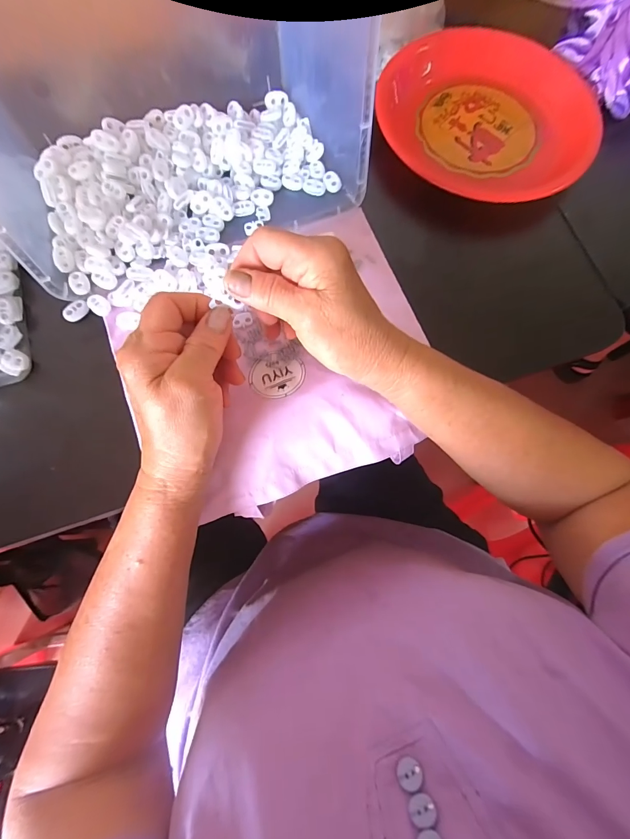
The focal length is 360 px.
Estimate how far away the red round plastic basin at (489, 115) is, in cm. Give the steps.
Endpoints: (374, 112), (602, 112)
Physical span ≈ 24.0 cm
Span in the image = 602 − 374 = 228 px
Depth = focal length × physical span ÷ span in the image = 360 × 24.0 ÷ 228 = 37.9 cm
